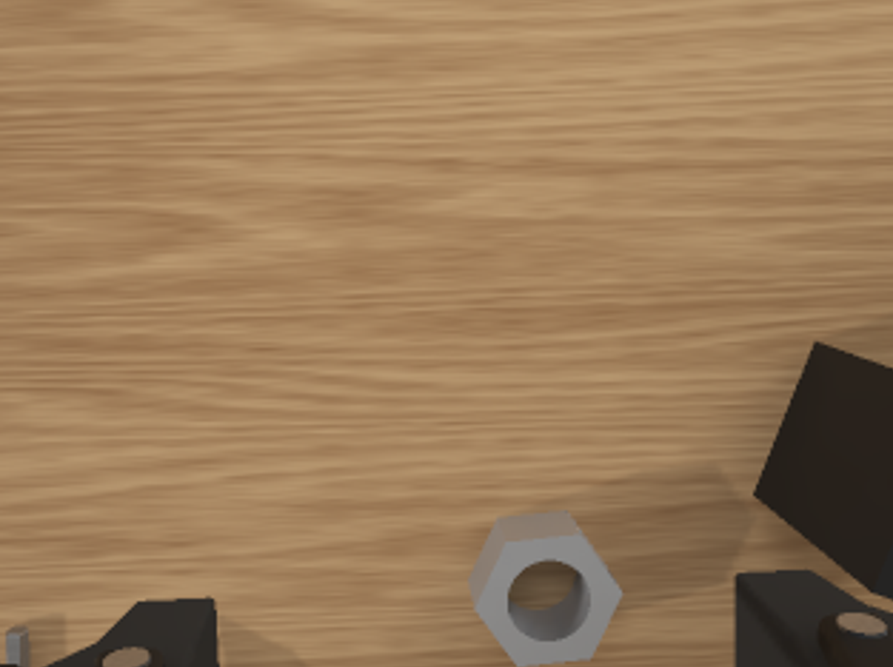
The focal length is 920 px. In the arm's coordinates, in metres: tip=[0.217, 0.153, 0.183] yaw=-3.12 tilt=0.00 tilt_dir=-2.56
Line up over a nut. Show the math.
Nut: at (557, 622)
Spot straight below the gripper: (425, 411)
Error right in the image ≈ 0.032 m
Error up in the image ≈ -0.055 m
Image right, in the arm's axes = (cos(yaw), sin(yaw)) = (cos(-3.12), sin(-3.12)) = (-1.000, -0.022)
Image up, in the arm's axes = (-sin(yaw), cos(yaw)) = (0.022, -1.000)
Move = error right × image right + error up × image up = 0.032 × (-1.000, -0.022) + (-0.055) × (0.022, -1.000) = (-0.033, 0.054) m
Goal = tip + move = (0.217, 0.153) + (-0.033, 0.054) = (0.184, 0.207) m
Length of the move = √((-0.033)² + 0.054²) = 0.063 m
Lined up already (within 0.02 m)? 0.063 ≥ 0.02, so no
